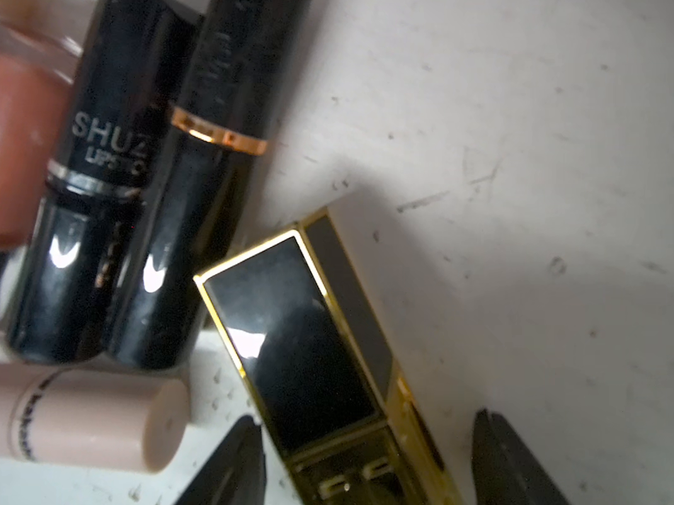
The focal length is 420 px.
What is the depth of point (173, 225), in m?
0.083
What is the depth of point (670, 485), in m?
0.093
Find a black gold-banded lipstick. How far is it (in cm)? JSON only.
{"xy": [214, 142], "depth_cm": 8.0}
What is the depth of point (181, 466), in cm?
10.8
